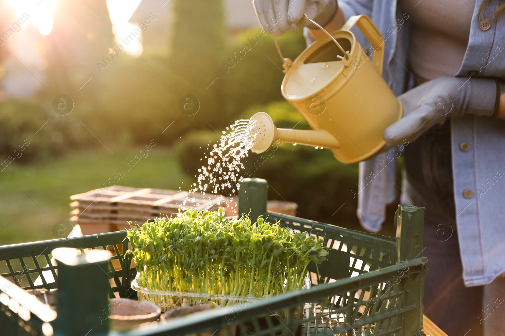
Give an estimate of the overall length of the clear plastic tray at <192, 298>. Roughly is fine. 183 millimetres
Tell me how wide the watering can at <335, 95> is. Roughly is fine. 166 millimetres
What's the z-distance of the gardening glove at <442, 105> from the camera? Roughly is fine. 691 millimetres
